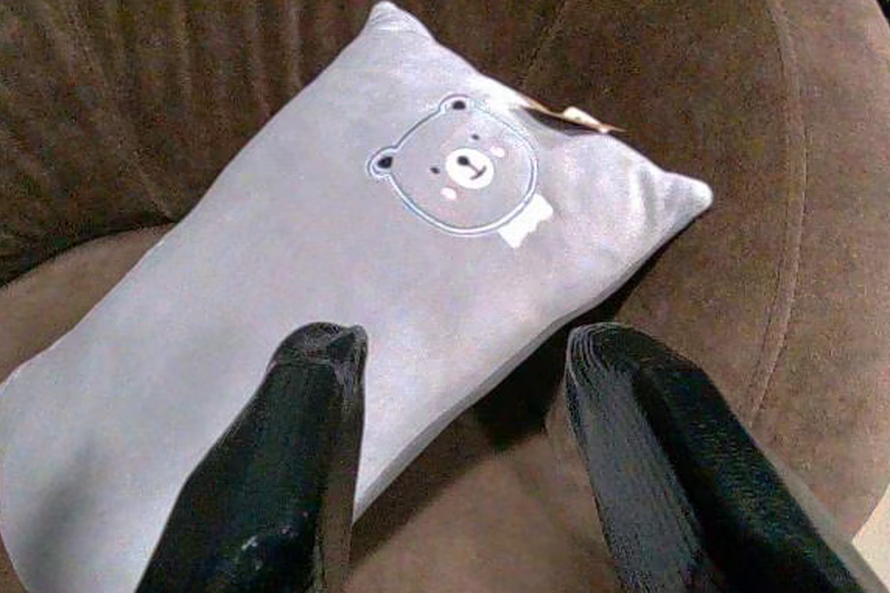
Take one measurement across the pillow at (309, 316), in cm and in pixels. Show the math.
Physical span ≈ 39.2 cm
Edge pixels: (21, 578), (535, 112)
Span in the image = sqrt((535 - 21)^2 + (578 - 112)^2) = 694 px
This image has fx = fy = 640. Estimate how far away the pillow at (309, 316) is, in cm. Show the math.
Depth = focal length * physical span / span in the image = 640 * 39.2 / 694 = 36.1 cm
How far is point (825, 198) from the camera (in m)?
0.317
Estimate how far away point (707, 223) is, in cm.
33.3
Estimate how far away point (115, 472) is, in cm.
33.7
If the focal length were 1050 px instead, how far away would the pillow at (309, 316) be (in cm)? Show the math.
Depth = focal length * physical span / span in the image = 1050 * 39.2 / 694 = 59.3 cm
